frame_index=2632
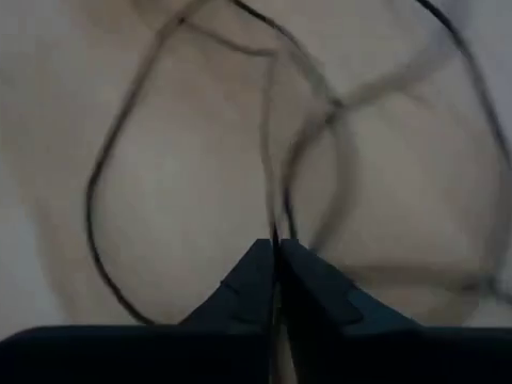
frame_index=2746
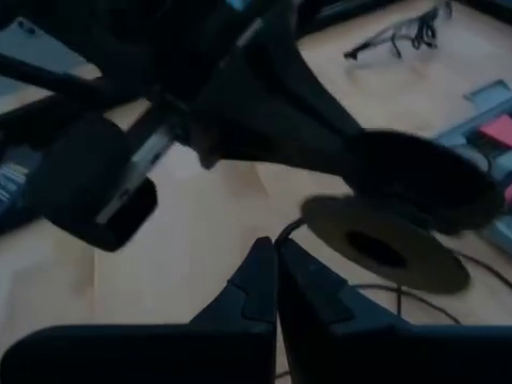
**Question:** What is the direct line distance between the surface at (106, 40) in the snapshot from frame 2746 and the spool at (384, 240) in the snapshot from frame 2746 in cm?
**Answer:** 13.7 centimeters

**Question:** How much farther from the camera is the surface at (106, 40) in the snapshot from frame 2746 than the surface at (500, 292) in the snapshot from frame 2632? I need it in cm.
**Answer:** 3.4 centimeters

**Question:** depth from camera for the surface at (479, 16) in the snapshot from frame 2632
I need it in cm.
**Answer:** 13.2 centimeters

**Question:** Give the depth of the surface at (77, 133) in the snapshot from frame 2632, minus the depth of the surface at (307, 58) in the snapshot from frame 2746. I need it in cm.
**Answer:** -32.5 centimeters

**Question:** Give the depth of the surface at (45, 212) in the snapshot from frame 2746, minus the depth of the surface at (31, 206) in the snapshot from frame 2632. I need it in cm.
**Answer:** -2.0 centimeters

